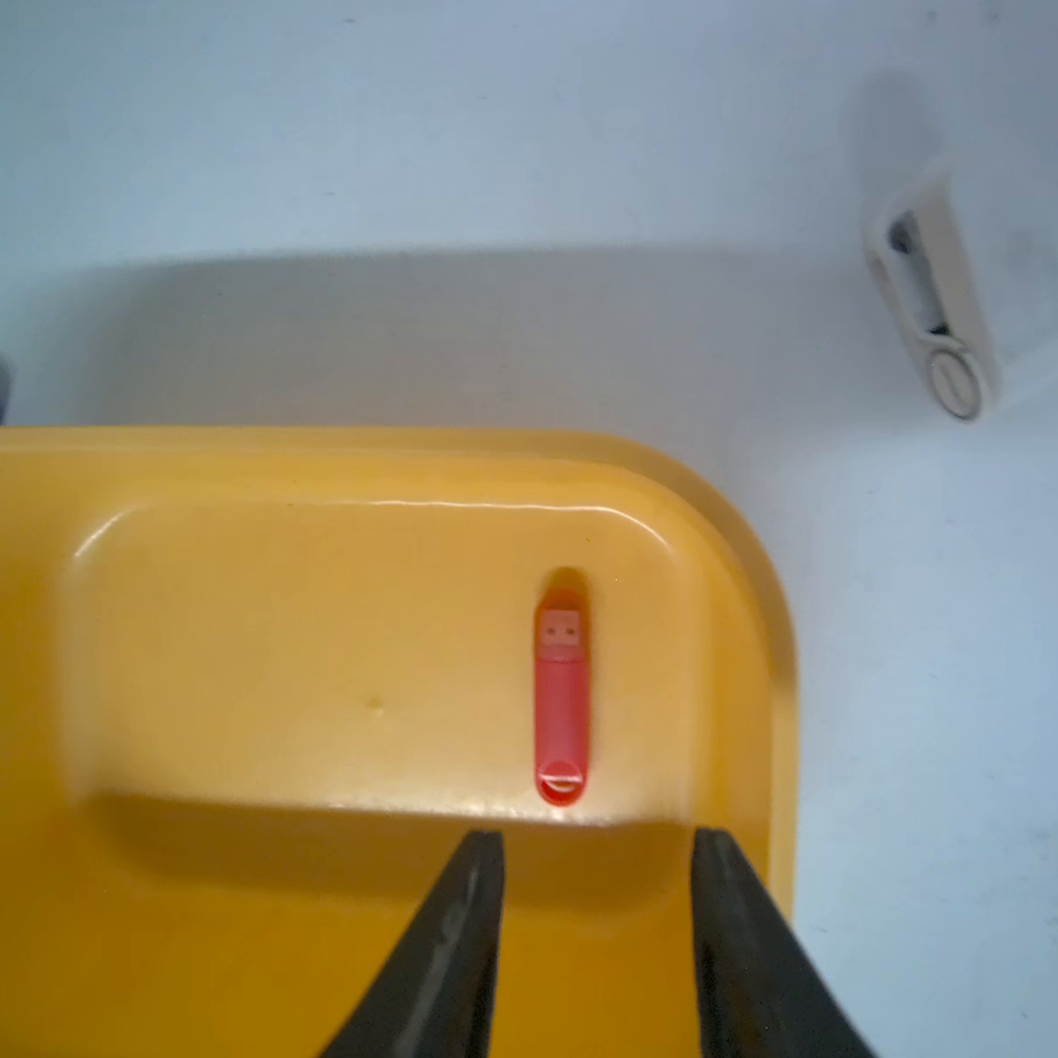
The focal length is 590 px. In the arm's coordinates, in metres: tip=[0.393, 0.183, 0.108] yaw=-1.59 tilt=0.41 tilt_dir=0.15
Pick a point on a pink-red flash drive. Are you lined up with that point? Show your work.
Pink-red flash drive: pixel (562, 697)
Going straight down, the gripper lands at: (606, 677)
Gap right in the picture: about -0.013 m
Gap up in the picture: about -0.003 m
Picture right, in the arm's axes = (cos(yaw), sin(yaw)) = (cos(-1.59), sin(-1.59)) = (-0.019, -1.000)
Picture up, in the arm's axes = (-sin(yaw), cos(yaw)) = (1.000, -0.019)
Move = gap right * picture right + gap up * picture up = -0.013 * (-0.019, -1.000) + (-0.003) * (1.000, -0.019) = (-0.003, 0.013) m
Goal = tip + move = (0.393, 0.183) + (-0.003, 0.013) = (0.390, 0.196) m
Distance to move = sqrt((-0.003)^2 + 0.013^2) = 0.013 m
Lined up (within 0.02 m)? 0.013 < 0.02, so yes
